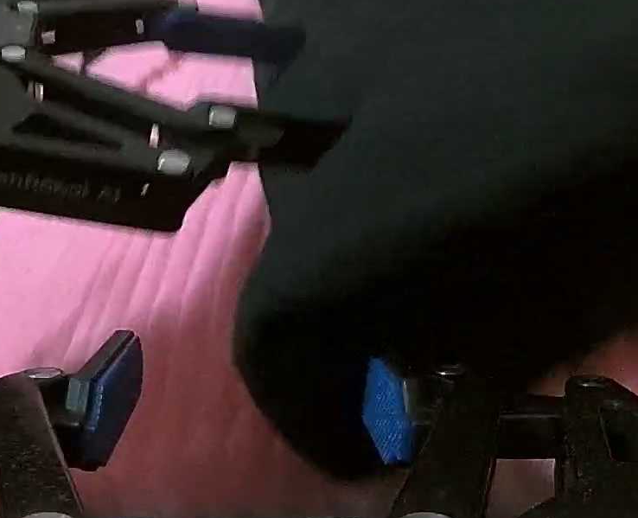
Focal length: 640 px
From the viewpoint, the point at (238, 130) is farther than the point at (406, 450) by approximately 6.9 cm.
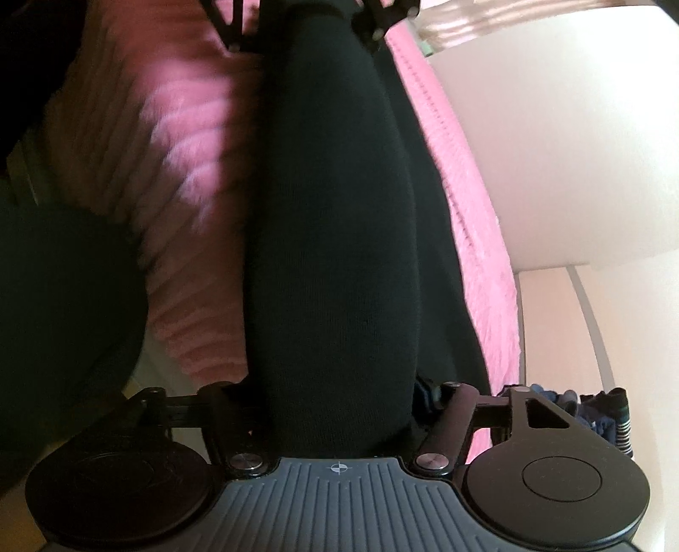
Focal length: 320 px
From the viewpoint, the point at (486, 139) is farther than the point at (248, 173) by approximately 126.7 cm.
